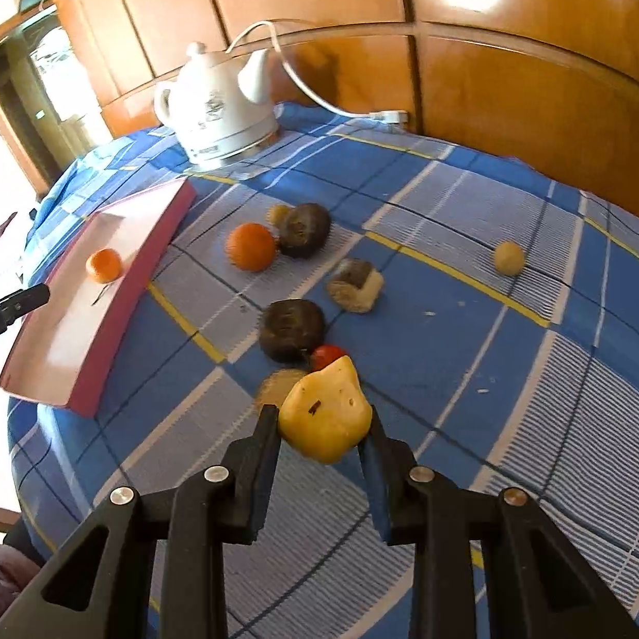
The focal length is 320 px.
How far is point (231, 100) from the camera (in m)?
0.321
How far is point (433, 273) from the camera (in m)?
0.221
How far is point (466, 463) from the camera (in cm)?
14.7
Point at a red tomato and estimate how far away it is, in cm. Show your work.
Position in the image: (320, 354)
Edges: (310, 363), (339, 346)
Size in the image = √((339 − 310)² + (363 − 346)²) = 34 px
True size ≈ 1.9 cm
Distance = focal length × true size ÷ size in the image = 320 × 1.9 ÷ 34 = 17.9 cm
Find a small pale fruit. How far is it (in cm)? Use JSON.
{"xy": [509, 258], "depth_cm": 19.7}
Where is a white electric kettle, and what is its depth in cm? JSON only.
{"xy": [217, 107], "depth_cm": 32.0}
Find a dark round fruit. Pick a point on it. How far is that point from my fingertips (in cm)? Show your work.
Where the fingertips would meet: at (320, 416), depth ≈ 12.9 cm
Dark round fruit: at (291, 330), depth ≈ 18.8 cm
Forward = object depth − fingertip depth = 18.8 − 12.9 = 5.9 cm
Right of the fingertips ≈ -1.7 cm
Down from the fingertips ≈ -3.6 cm
Distance = √(forward² + right² + down²) = √(5.9² + (-1.7)² + (-3.6)²) = 7.1 cm
